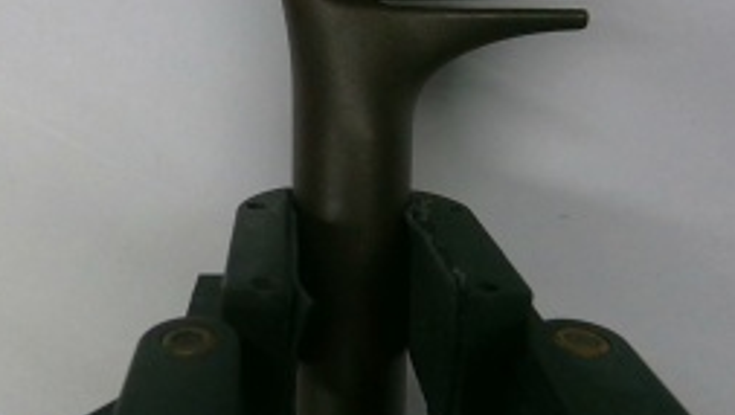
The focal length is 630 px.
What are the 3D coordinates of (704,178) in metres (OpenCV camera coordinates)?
(0.061, -0.005, 0.123)

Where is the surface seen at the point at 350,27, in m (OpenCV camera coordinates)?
(-0.002, -0.023, 0.081)

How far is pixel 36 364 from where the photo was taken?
0.131 metres

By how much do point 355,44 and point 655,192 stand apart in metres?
0.071

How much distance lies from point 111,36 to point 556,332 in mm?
102

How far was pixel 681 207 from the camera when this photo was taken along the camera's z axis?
12.3 centimetres

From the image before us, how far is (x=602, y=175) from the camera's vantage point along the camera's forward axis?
123 millimetres

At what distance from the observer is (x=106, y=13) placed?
12.3cm

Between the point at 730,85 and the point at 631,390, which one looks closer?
the point at 631,390

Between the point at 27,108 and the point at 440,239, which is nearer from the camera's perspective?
the point at 440,239

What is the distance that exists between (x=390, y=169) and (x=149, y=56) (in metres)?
0.066

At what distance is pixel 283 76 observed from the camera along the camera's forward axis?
0.403 feet

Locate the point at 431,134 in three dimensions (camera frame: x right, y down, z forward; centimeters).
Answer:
(1.2, -1.4, 12.3)

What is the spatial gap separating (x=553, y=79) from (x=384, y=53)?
0.050m

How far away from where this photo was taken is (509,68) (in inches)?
4.78

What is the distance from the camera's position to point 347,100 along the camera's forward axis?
0.082 meters

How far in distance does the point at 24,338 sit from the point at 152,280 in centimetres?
3.3

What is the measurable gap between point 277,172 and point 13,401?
0.258 feet

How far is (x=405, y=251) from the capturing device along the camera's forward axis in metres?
0.085

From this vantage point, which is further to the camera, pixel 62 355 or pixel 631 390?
pixel 62 355

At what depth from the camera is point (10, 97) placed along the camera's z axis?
4.92 inches
